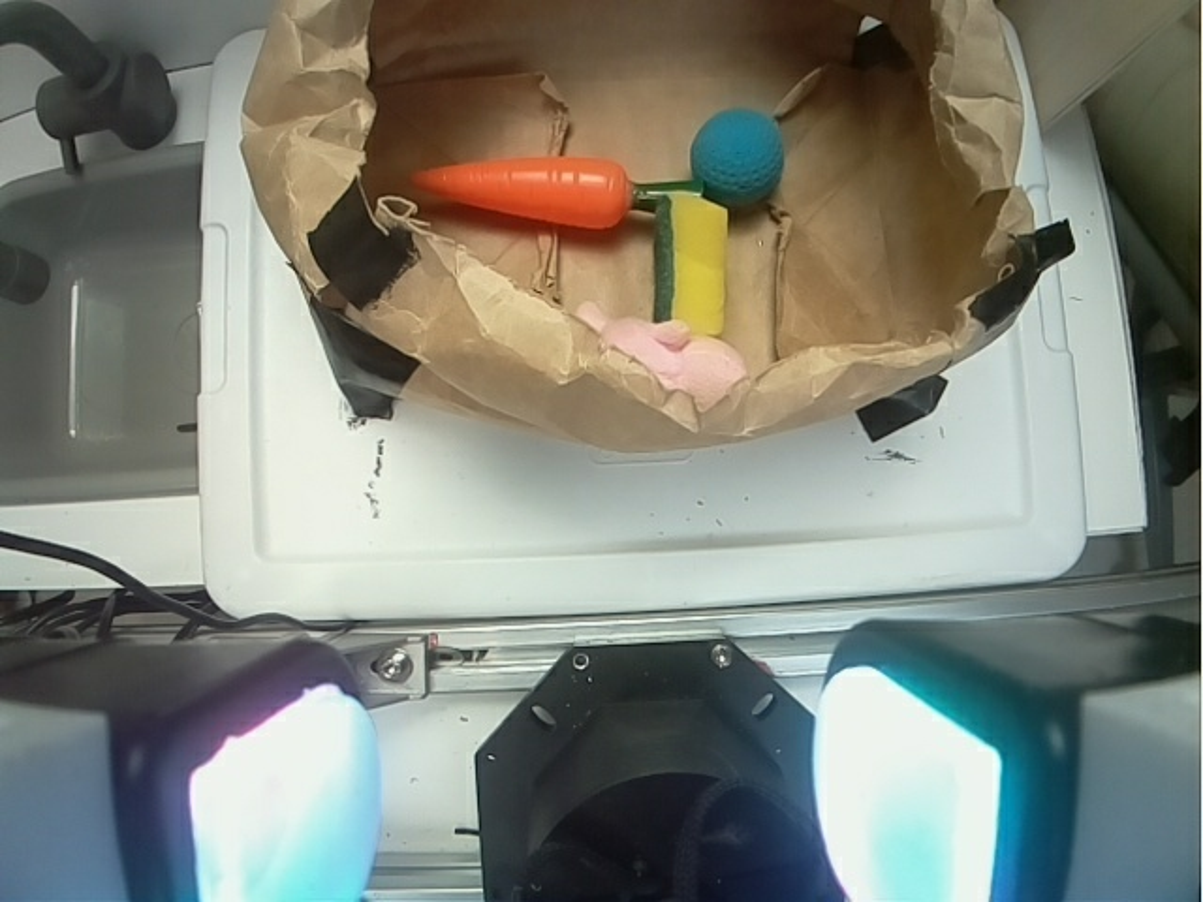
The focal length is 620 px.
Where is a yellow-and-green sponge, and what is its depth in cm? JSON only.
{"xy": [688, 262], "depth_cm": 25.6}
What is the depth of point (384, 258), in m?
0.169
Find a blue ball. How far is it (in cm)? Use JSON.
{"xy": [737, 153], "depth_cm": 25.6}
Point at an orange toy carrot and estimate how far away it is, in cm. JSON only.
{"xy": [525, 185], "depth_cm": 26.5}
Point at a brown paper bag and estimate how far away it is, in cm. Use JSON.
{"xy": [564, 384], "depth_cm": 16.6}
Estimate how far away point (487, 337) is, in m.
0.168
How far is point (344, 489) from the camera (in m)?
0.288
